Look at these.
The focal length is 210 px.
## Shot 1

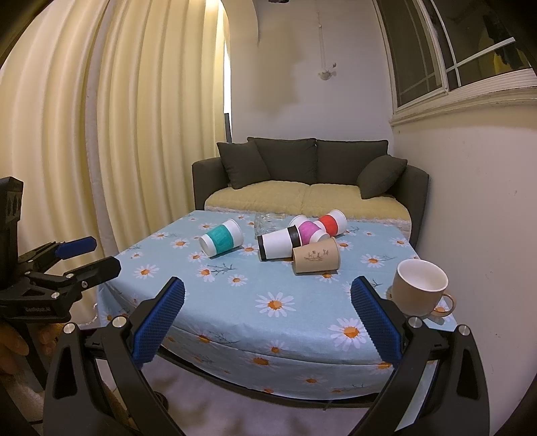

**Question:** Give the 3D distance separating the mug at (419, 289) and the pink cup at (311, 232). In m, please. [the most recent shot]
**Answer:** Roughly 0.29 metres

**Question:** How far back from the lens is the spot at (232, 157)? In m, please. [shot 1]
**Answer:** Roughly 1.26 metres

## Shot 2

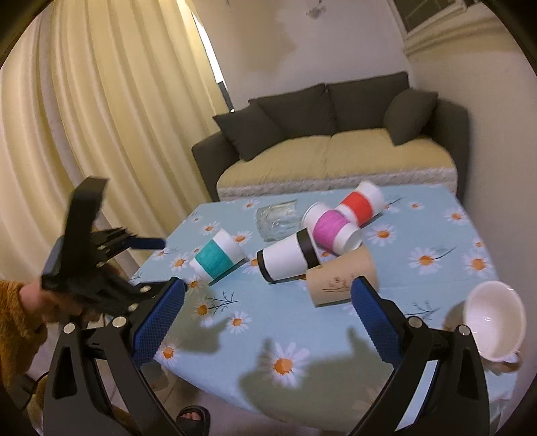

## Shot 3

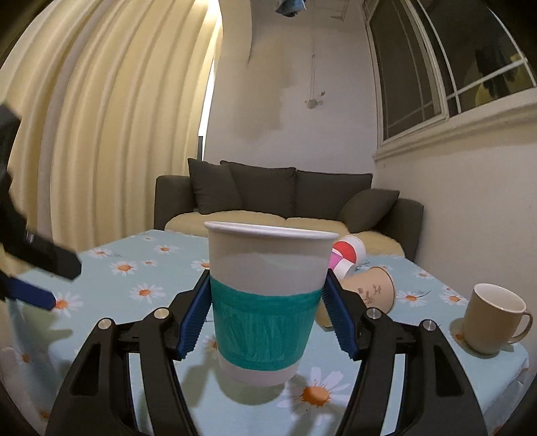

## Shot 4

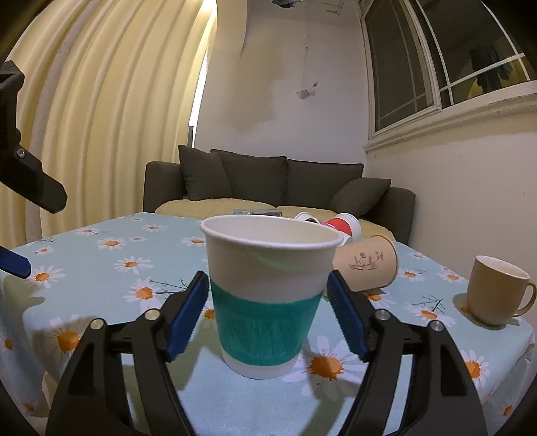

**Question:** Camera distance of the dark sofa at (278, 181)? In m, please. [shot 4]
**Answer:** Roughly 1.35 metres

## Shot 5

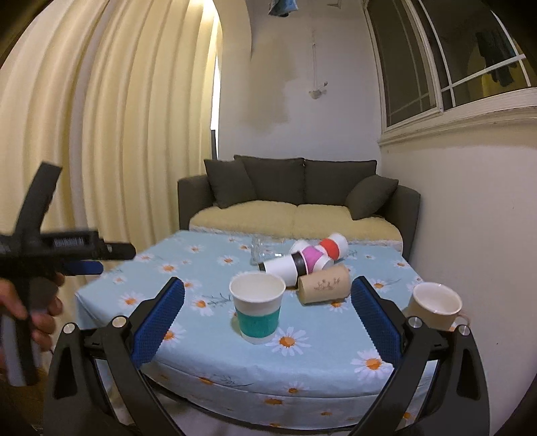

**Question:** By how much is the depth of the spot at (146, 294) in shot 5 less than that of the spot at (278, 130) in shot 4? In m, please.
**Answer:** 1.10 metres

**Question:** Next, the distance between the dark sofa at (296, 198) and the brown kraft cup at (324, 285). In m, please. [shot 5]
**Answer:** Roughly 1.17 metres

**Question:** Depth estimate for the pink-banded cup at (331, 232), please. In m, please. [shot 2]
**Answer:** Roughly 0.31 metres

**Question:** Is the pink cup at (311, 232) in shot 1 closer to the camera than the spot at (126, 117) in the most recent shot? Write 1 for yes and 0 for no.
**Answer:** 1

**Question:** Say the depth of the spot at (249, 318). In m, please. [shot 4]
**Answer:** Roughly 0.09 metres

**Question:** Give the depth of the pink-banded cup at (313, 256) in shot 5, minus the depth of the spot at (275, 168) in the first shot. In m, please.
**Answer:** -1.04 metres

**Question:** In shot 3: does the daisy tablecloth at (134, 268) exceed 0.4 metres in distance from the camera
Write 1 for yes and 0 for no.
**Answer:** 0

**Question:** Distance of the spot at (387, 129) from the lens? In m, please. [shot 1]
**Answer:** Roughly 1.30 metres

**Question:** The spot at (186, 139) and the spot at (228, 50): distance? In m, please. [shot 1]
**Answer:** Roughly 1.07 metres

